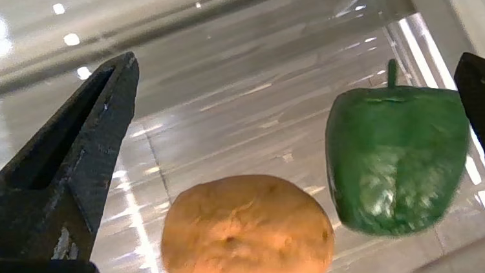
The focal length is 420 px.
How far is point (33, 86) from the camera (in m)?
0.327
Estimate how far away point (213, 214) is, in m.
0.203
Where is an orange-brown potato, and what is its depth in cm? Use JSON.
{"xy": [247, 234], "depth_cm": 19.9}
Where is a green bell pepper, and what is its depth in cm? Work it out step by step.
Pixel: (395, 160)
Edges: (325, 135), (464, 165)
Size in pixels = sqrt((464 - 325)^2 + (165 - 135)^2) = 142 px
Real size: about 7.0 cm
Distance = focal length * real size / size in pixels = 420 * 7.0 / 142 = 20.7 cm
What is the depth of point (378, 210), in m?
0.207
